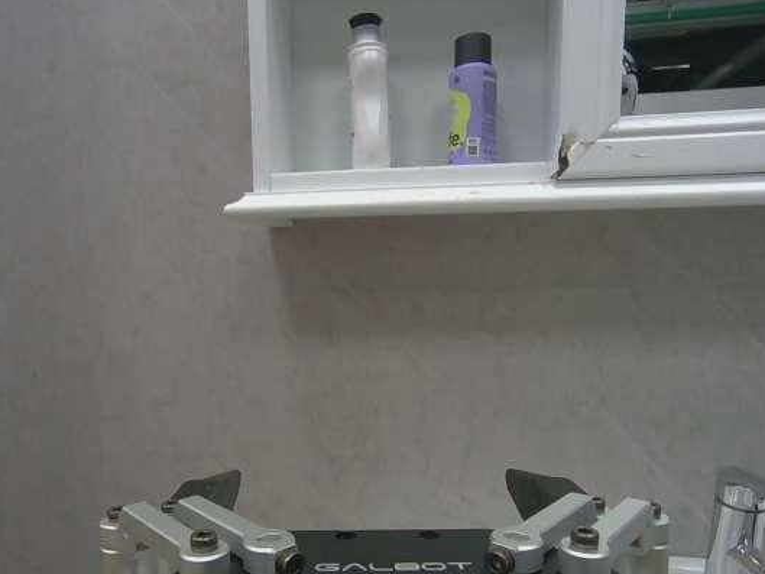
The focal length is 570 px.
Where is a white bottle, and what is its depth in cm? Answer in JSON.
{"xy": [366, 52], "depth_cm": 52.1}
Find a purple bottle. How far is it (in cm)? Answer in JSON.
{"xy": [473, 81], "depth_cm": 50.1}
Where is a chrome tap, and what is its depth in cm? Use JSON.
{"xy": [736, 563], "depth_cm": 50.2}
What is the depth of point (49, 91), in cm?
65.2
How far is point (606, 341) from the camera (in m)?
0.583
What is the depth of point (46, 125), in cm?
65.8
